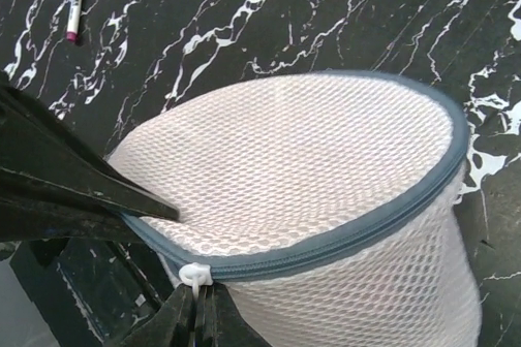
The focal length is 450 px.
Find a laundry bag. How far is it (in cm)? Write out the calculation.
Location: (303, 163)
Edge pixels: (138, 233), (452, 213)
Span in the image = sqrt((452 - 138)^2 + (233 - 213)^2) = 315 px
Real span ≈ 10.8 cm
Distance = focal length * real span / span in the image = 450 * 10.8 / 315 = 15.4 cm
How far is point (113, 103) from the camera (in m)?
0.45
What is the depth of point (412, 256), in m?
0.15
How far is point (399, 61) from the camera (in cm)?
30.3
